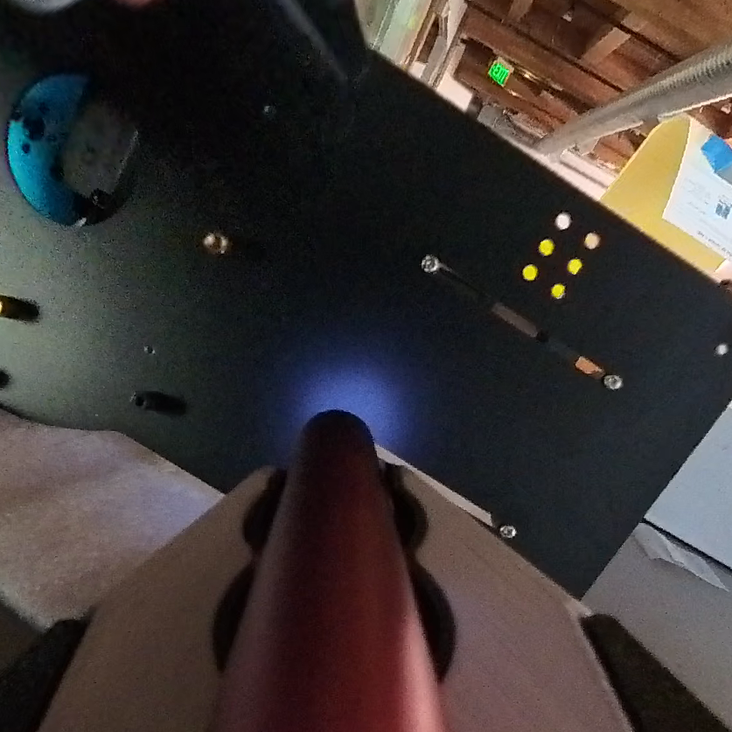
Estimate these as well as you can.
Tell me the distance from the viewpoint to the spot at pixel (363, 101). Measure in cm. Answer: roughly 21.9 centimeters
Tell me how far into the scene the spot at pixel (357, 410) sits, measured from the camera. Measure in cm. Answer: roughly 22.1 centimeters
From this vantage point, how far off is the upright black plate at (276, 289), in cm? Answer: roughly 22.1 centimeters
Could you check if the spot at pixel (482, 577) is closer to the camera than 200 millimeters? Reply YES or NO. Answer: YES
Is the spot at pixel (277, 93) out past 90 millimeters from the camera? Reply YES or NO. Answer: YES
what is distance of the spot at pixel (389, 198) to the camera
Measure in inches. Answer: roughly 8.6 inches
